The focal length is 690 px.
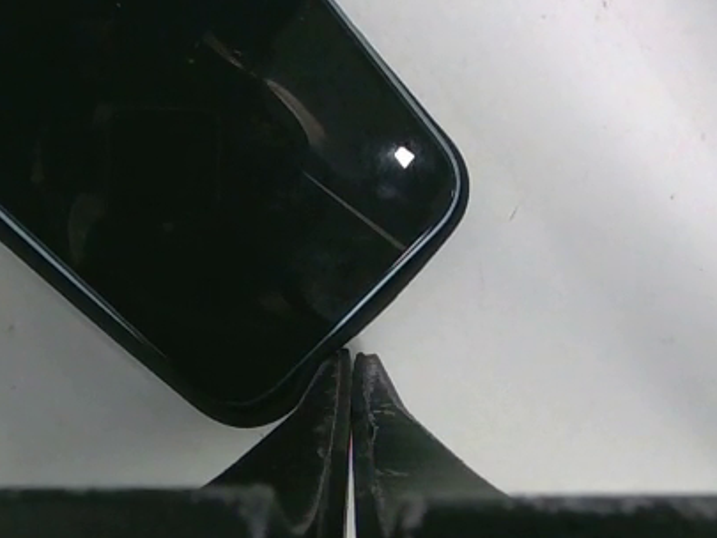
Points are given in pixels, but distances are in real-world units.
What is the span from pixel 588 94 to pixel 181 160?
0.329ft

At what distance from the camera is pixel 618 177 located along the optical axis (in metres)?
0.17

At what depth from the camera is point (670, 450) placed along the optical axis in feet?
0.61

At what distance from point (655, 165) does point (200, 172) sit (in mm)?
116

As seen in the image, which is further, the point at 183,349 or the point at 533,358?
the point at 533,358

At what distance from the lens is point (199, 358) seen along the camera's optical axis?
0.14 meters

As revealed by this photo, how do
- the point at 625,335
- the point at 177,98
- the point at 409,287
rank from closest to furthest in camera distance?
the point at 177,98 → the point at 409,287 → the point at 625,335

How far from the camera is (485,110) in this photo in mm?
162

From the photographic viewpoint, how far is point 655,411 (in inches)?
7.19

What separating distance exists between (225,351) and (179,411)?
16 mm

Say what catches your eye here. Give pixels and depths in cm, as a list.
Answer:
- phone [142,121]: 13.4 cm

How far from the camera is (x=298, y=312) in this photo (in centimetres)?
14.6

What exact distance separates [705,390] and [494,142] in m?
0.09

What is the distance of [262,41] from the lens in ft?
0.46

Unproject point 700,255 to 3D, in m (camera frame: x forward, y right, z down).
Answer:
(0.185, 0.092, -0.004)

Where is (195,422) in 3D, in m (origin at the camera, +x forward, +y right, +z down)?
(0.144, -0.034, 0.032)

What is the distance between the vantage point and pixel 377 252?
15.2 cm

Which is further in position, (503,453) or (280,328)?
(503,453)
